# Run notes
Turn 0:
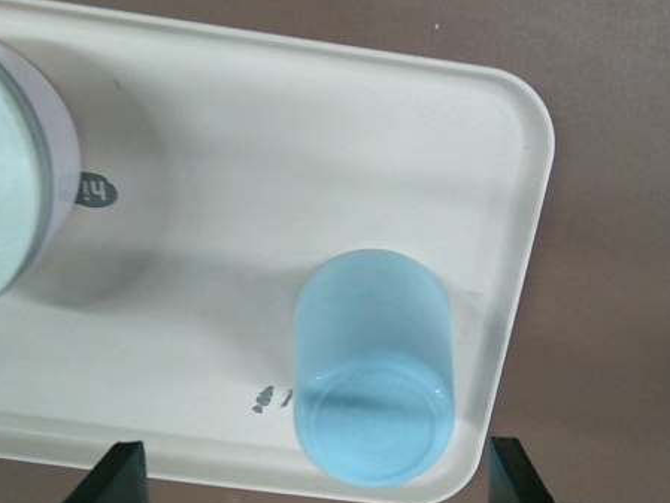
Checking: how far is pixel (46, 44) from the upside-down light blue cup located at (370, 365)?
Roughly 18.7 centimeters.

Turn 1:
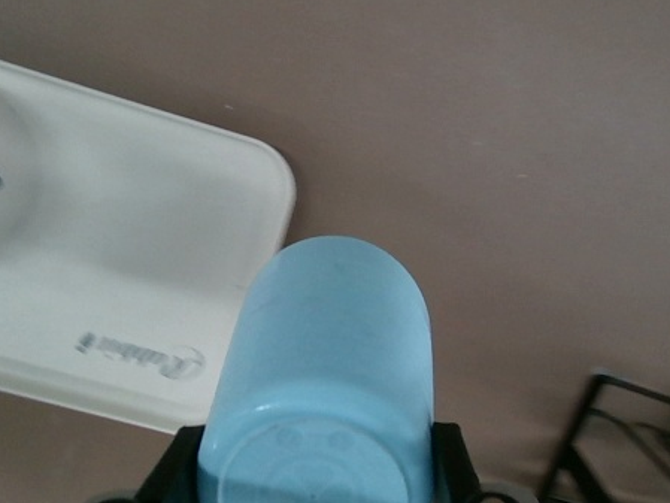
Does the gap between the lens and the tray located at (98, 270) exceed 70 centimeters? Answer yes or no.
No.

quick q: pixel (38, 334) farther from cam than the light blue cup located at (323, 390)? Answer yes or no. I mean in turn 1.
Yes.

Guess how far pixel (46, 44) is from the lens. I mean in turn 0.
Roughly 24.0 centimeters.

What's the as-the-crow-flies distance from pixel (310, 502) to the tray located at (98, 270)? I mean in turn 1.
Roughly 31.1 centimeters.

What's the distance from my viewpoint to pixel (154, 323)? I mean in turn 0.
Roughly 28.1 centimeters.

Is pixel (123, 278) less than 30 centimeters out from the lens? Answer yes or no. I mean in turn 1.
No.

